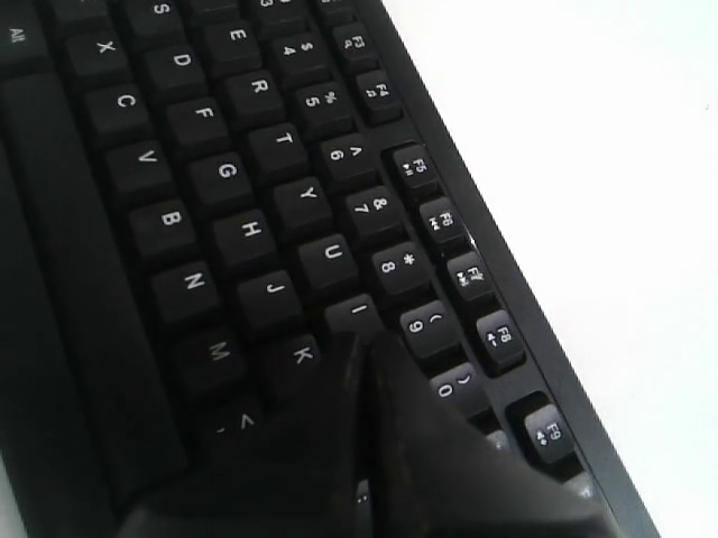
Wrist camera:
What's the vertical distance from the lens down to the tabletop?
6.6 inches

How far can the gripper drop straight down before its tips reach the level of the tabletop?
1.9 inches

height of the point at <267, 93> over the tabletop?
0.9 inches

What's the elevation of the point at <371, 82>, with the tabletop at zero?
1.0 inches

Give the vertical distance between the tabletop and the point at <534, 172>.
0.0 inches

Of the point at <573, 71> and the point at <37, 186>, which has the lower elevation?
The point at <573, 71>

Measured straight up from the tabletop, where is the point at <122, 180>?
0.9 inches

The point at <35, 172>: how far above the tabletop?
0.8 inches

